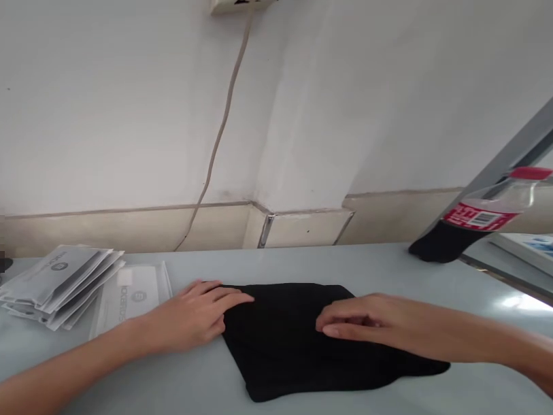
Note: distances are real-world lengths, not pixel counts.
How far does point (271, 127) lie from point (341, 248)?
1.250 feet

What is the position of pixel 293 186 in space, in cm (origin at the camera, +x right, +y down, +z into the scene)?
(2.5, -5.4, 50.8)

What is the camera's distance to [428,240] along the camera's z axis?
0.661 m

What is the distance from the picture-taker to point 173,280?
0.382 m

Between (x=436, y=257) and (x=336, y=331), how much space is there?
392 millimetres

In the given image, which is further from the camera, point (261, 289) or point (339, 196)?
point (339, 196)

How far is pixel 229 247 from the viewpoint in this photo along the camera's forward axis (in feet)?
2.081

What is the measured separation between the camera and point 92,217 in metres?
0.400

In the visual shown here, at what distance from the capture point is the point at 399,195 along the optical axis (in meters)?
0.757

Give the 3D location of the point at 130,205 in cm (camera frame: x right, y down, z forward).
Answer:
(-32.0, -1.2, 43.5)

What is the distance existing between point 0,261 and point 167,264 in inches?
15.45

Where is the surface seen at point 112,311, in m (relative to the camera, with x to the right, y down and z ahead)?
(-0.249, 0.236, 0.278)

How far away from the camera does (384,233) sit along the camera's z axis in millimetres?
844

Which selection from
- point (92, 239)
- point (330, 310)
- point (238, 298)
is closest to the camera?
point (238, 298)

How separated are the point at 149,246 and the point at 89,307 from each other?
268mm

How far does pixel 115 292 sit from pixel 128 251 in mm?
208

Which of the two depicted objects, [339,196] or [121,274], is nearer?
[121,274]

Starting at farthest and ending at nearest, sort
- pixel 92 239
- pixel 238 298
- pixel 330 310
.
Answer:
pixel 92 239, pixel 330 310, pixel 238 298

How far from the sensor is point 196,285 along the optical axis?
34.5 centimetres

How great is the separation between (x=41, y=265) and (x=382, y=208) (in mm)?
827

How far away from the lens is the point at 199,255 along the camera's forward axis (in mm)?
469

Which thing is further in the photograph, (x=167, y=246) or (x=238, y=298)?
(x=167, y=246)

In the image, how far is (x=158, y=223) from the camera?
49.3 centimetres
